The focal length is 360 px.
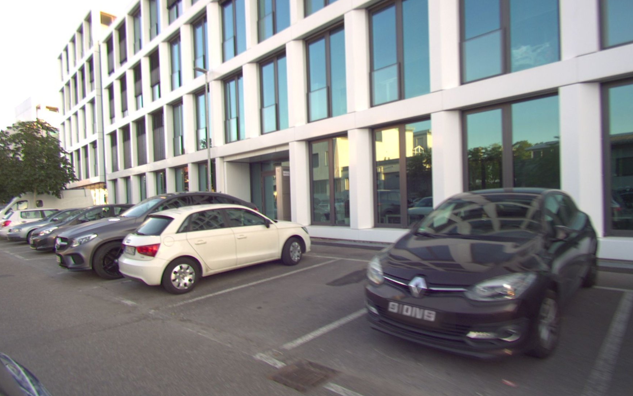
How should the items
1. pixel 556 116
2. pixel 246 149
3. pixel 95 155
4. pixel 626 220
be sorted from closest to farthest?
pixel 626 220, pixel 556 116, pixel 246 149, pixel 95 155

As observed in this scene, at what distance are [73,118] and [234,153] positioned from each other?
2885 centimetres

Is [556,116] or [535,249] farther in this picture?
[556,116]

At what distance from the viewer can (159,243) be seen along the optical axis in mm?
5898

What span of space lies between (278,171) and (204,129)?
15.8 feet

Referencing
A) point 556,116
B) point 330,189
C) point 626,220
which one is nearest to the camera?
point 626,220

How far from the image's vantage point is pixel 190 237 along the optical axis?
617 centimetres

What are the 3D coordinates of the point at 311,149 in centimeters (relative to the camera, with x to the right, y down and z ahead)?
(-18, -164, 1254)

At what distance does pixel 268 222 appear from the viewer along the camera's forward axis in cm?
721

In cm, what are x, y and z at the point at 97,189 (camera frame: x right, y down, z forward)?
(-1887, -70, 3116)

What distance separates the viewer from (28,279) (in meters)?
7.97

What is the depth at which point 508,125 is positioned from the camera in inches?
319

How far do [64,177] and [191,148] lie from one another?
7953 mm

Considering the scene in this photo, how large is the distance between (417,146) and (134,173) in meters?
42.9

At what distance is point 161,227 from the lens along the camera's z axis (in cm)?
613

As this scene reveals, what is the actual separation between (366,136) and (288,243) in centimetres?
450

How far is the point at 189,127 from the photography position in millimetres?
18238

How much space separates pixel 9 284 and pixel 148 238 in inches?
163

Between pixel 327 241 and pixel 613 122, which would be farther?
pixel 327 241

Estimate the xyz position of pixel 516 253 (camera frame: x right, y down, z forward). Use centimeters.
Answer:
(181, 49, 327)

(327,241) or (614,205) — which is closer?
(614,205)

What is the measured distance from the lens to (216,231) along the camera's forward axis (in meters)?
6.57

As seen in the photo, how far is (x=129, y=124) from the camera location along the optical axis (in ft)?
79.0
